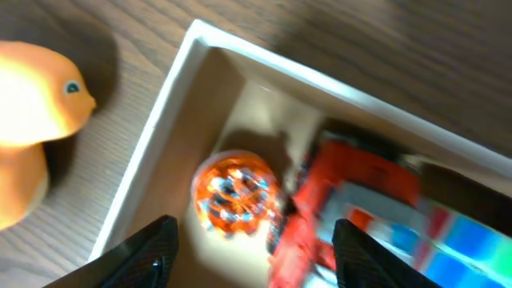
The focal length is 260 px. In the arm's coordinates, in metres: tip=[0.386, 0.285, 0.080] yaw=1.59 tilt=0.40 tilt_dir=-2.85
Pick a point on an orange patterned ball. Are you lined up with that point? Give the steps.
Orange patterned ball: at (236, 192)
Where the gripper would land: (266, 196)
Offset right in the image ~ -0.018 m
Offset up in the image ~ 0.002 m
Image right, in the arm's axes = (cos(yaw), sin(yaw)) = (cos(1.59), sin(1.59)) = (-0.019, 1.000)
Image up, in the arm's axes = (-sin(yaw), cos(yaw)) = (-1.000, -0.019)
Move = offset right * image right + offset up * image up = -0.018 * (-0.019, 1.000) + 0.002 * (-1.000, -0.019) = (-0.002, -0.018) m
New position = tip + move = (0.386, 0.285) + (-0.002, -0.018) = (0.384, 0.267) m
Distance to move = sqrt((-0.002)**2 + (-0.018)**2) = 0.018 m
Lined up (within 0.02 m)? 0.018 < 0.02, so yes
